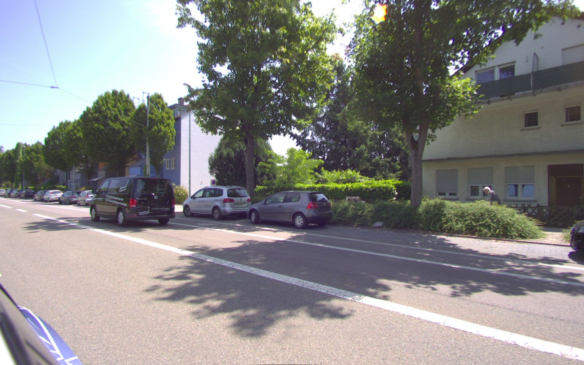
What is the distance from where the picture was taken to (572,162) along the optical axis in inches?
556

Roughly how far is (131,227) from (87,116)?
1332 inches

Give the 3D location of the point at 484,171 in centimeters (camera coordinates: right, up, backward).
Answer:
(1095, 55, -1690)

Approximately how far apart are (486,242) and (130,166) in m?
36.2

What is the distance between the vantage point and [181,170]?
1314 inches

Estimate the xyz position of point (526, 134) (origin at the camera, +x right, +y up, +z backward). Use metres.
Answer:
(12.16, 2.30, -15.42)

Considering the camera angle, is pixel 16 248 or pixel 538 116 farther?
pixel 538 116

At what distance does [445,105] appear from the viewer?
10.8 m

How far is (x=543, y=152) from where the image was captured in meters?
14.0

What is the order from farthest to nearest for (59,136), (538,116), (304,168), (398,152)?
1. (59,136)
2. (398,152)
3. (304,168)
4. (538,116)

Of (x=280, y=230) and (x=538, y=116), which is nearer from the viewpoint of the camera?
(x=280, y=230)

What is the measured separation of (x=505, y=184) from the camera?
52.8 feet

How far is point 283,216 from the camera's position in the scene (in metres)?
12.4

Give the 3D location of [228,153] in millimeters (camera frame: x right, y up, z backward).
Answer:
(-4629, 2167, -23902)

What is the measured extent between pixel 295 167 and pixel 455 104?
502 inches

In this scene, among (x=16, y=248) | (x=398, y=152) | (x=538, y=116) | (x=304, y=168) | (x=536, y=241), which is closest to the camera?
(x=16, y=248)

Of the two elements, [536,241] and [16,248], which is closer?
[16,248]

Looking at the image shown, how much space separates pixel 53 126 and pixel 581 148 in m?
65.8

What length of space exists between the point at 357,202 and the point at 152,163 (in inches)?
983

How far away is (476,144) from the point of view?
56.2 ft

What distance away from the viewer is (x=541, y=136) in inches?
589

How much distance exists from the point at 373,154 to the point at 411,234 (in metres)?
27.9

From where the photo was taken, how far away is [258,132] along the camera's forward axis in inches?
691
